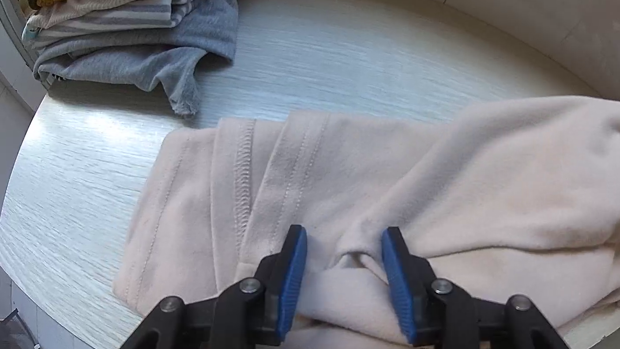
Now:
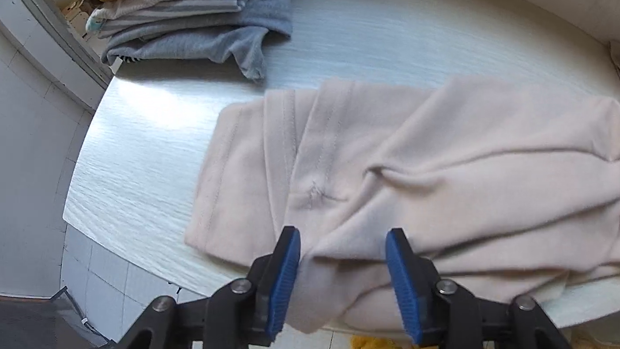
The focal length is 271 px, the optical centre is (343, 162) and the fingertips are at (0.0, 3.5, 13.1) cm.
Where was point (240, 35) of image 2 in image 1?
[172, 58]
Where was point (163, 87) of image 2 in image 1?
[87, 116]
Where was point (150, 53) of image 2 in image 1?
[77, 73]
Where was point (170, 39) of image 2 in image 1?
[98, 58]
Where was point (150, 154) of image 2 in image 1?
[71, 200]
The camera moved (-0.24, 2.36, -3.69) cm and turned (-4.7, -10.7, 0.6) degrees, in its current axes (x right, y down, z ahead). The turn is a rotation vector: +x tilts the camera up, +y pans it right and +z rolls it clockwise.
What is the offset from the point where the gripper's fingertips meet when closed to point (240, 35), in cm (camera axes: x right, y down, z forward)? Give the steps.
Match in image 1: (172, 58)
Lens distortion: too large to triangulate
Estimated depth ≈ 19.1 cm
Right of the camera ≈ -8.3 cm
Down from the camera ≈ -10.3 cm
Offset = (right, down, depth) - fingertips = (-8.3, -10.3, 19.1) - (0.0, 3.5, 13.1) = (-8.3, -13.8, 6.0) cm
If I closed now, would that point be between the fingertips? no
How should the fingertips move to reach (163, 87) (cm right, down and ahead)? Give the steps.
Match in image 1: (87, 116)
Lens distortion: too large to triangulate
Estimated depth ≈ 20.5 cm
Right of the camera ≈ -16.9 cm
Down from the camera ≈ -7.0 cm
Offset = (right, down, depth) - fingertips = (-16.9, -7.0, 20.5) - (0.0, 3.5, 13.1) = (-16.9, -10.5, 7.4) cm
If I closed now, would that point be between the fingertips? no
